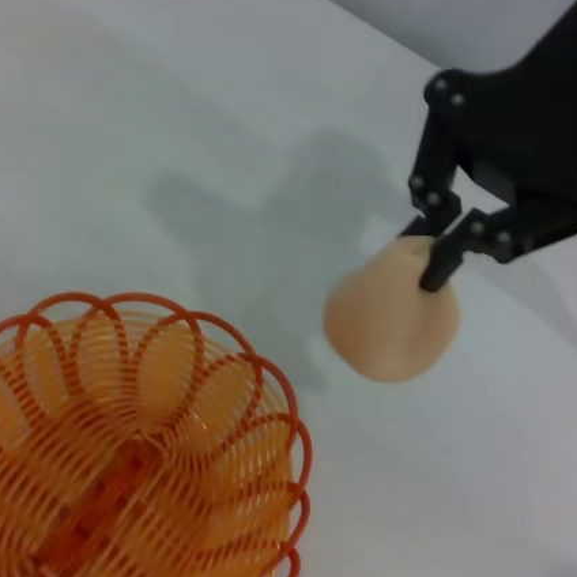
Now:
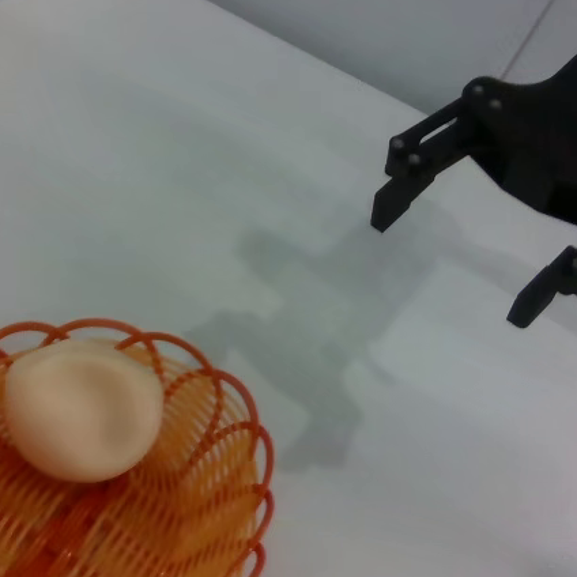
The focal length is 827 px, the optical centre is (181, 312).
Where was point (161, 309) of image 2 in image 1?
[200, 282]
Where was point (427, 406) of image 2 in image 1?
[462, 398]
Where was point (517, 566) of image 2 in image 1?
[541, 570]
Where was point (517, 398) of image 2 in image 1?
[553, 395]
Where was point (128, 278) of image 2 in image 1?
[169, 247]
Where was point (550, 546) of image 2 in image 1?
[575, 551]
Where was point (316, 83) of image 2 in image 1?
[369, 46]
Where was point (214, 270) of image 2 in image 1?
[255, 243]
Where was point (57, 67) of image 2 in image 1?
[107, 15]
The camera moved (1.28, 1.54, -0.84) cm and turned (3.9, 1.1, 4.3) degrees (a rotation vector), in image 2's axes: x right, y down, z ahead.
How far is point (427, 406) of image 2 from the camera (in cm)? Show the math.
Match in image 1: (462, 398)
Lens distortion: small
With the camera's turn undone = (462, 398) rotated by (-3.9, -1.1, -4.3) degrees = (454, 434)
Shift in y = 434 − 406 = 28 px
Pixels from centre = 434 − 312 = 122 px
Depth = (focal length × move down − pixels from centre × move ahead) / shift = (827 × 1.54 − 122 × (-0.84)) / 28 = (1273.58 − (-102.48)) / 28 = 1376.06 / 28 = 49.1 cm
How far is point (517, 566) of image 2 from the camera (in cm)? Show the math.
Match in image 1: (541, 570)
Lens distortion: small
With the camera's turn undone = (541, 570) rotated by (-3.9, -1.1, -4.3) degrees = (551, 603)
Shift in y = 603 − 566 = 37 px
Pixels from centre = 603 − 312 = 291 px
Depth = (focal length × move down − pixels from centre × move ahead) / shift = (827 × 1.54 − 291 × (-0.84)) / 37 = (1273.58 − (-244.44)) / 37 = 1518.02 / 37 = 41.0 cm
